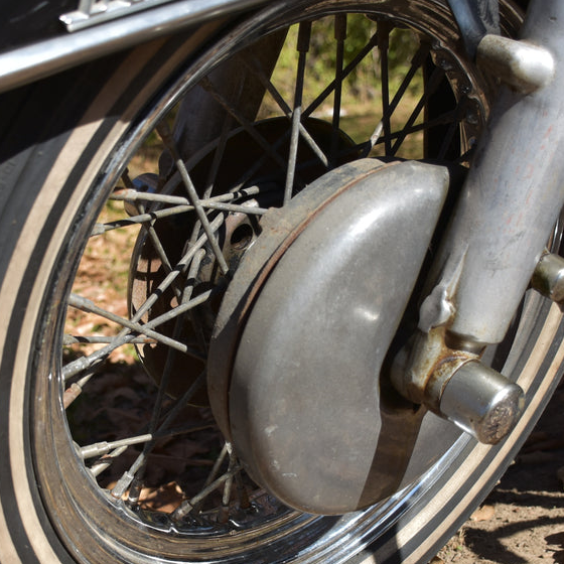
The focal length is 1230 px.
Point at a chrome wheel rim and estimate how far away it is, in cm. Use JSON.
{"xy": [154, 332], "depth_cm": 80.8}
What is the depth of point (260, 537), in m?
0.87
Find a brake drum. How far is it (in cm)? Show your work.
Position in the image: (328, 340)
Opposite edges: (302, 507), (361, 160)
Span in the image = √((361 - 302)² + (507 - 160)²) = 352 px
Real span ≈ 21.2 cm
Distance from the camera = focal length · real span / span in the image = 1230 · 21.2 / 352 = 74.1 cm
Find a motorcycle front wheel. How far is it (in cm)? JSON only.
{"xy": [100, 353], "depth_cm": 80.3}
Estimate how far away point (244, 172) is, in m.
0.90
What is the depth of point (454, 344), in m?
0.73
